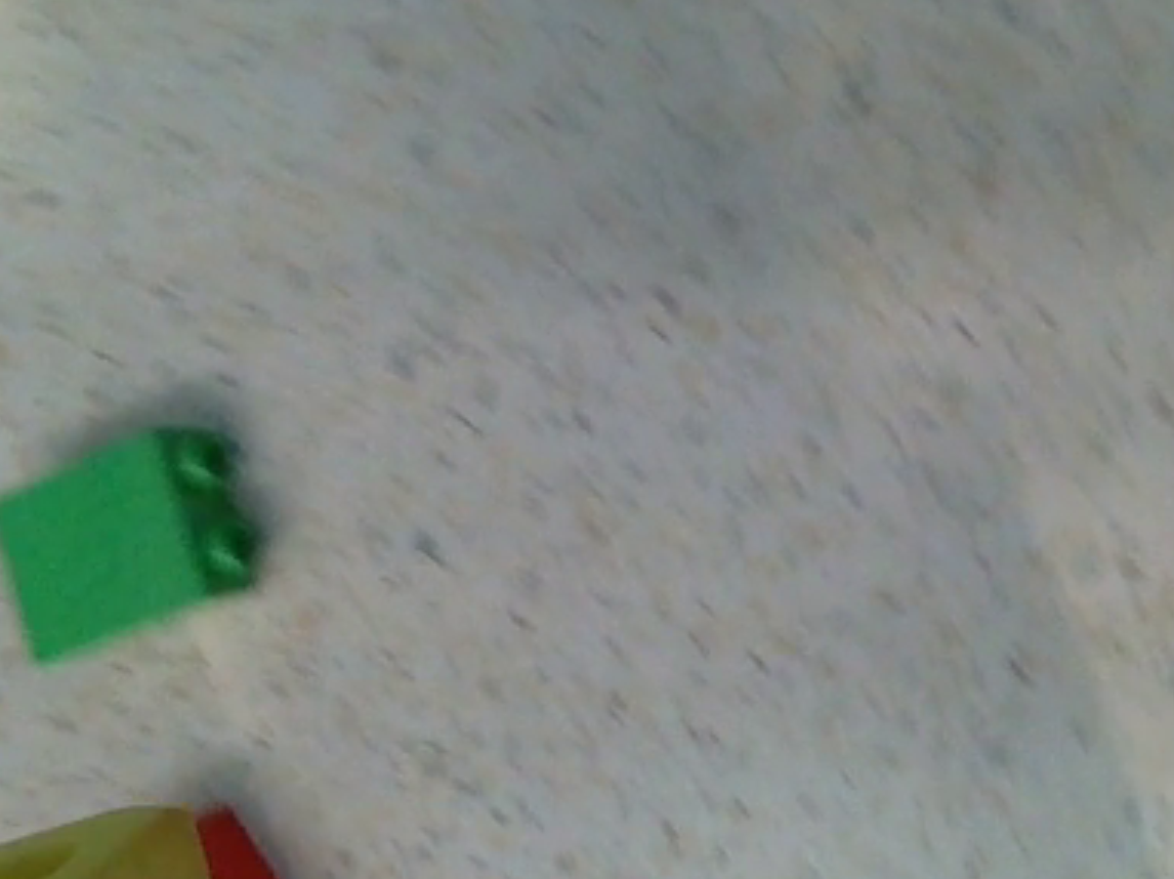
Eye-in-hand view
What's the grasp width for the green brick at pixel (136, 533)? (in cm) It's about 4.1 centimeters across.
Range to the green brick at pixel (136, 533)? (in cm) It's 20.3 centimeters away.
